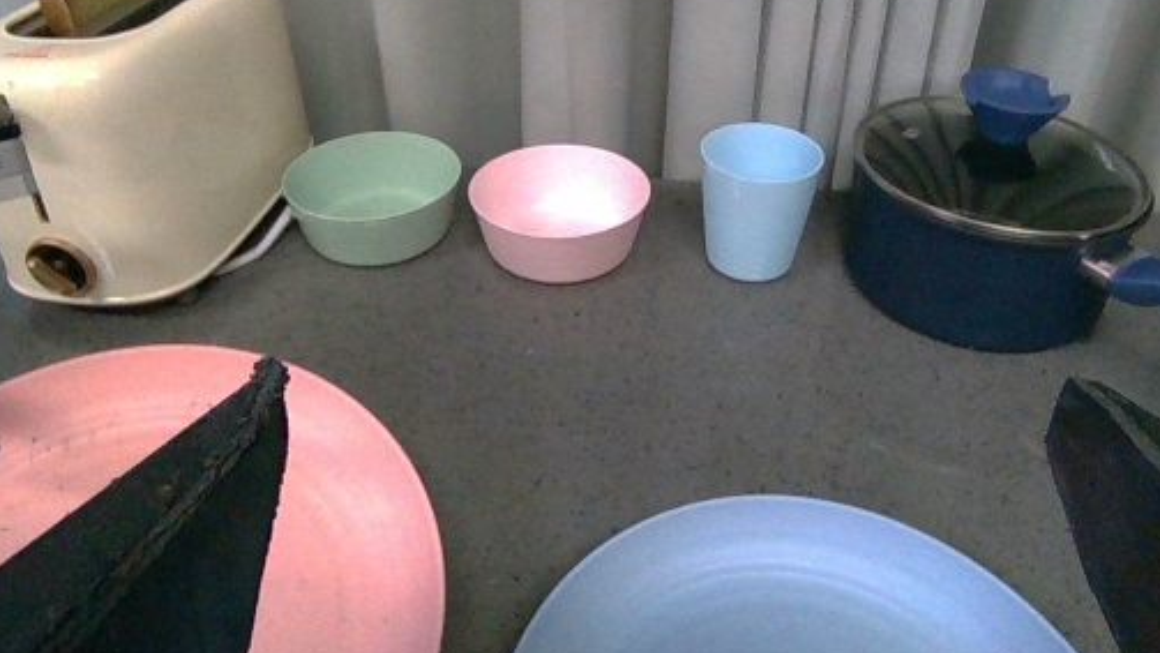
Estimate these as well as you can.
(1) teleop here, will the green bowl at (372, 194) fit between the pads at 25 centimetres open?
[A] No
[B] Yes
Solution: B
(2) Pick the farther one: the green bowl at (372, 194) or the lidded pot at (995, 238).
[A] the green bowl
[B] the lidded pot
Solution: A
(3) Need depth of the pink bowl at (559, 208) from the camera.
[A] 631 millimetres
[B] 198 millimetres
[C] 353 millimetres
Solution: A
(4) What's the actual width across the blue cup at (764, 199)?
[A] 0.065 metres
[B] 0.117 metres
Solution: A
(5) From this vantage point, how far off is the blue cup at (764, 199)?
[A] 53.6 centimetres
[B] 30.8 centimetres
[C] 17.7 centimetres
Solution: A
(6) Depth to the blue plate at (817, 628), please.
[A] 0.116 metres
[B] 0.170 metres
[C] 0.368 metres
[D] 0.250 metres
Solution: C
